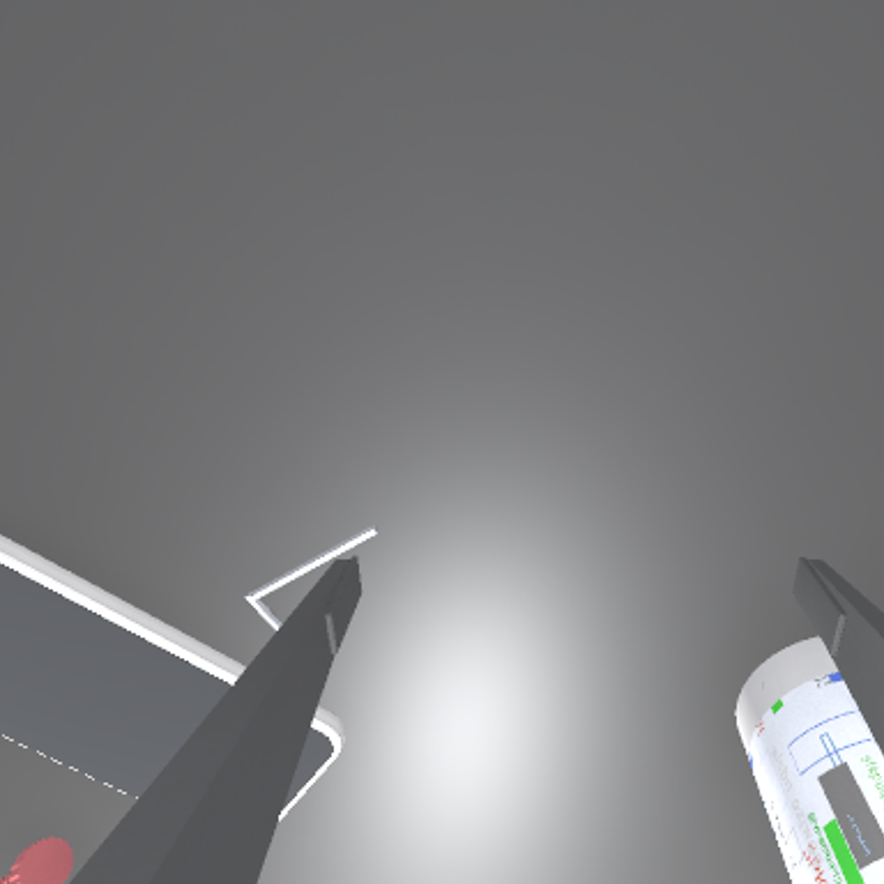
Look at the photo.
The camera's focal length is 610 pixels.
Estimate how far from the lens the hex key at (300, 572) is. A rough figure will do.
7 in

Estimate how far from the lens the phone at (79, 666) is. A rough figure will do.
8 in

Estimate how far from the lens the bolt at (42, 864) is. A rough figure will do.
9 in

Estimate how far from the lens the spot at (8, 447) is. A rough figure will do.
7 in

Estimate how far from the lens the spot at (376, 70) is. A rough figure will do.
5 in

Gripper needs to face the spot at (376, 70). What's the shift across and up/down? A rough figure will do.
2 in left, then 4 in up

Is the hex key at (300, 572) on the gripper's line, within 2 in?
nope

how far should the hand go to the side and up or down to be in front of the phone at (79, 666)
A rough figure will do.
6 in left, then 3 in down

